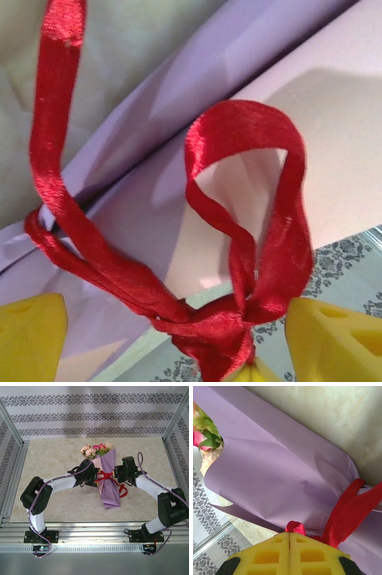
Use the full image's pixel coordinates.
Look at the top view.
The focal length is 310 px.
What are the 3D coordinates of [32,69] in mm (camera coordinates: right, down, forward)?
(-48, -37, 91)

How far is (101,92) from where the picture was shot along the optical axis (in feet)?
0.37

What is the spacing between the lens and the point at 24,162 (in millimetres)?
113

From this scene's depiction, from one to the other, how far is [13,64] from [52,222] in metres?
0.05

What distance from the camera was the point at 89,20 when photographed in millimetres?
92

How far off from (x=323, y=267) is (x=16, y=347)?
69.0cm

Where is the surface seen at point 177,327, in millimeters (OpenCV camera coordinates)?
(-5, 52, 118)

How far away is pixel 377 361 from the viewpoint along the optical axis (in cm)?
6.0

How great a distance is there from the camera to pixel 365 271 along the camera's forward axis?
0.65 metres

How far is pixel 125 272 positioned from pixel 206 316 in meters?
0.04

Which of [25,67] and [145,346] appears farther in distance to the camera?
[145,346]

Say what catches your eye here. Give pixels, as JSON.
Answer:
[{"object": "paper", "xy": [337, 95]}]

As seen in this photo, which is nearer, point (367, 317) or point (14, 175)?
point (367, 317)

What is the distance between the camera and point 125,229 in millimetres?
104

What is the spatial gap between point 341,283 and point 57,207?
0.68 m

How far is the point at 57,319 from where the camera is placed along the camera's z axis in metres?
0.09

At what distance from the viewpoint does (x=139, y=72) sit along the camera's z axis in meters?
0.12

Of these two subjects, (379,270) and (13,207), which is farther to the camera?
(379,270)
